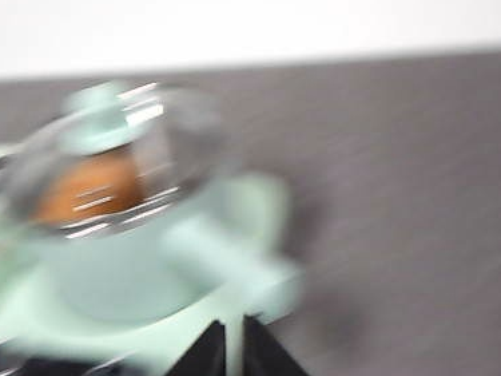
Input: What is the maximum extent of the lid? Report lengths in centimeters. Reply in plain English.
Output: Taking its longest dimension, the lid measures about 15.0 centimetres.
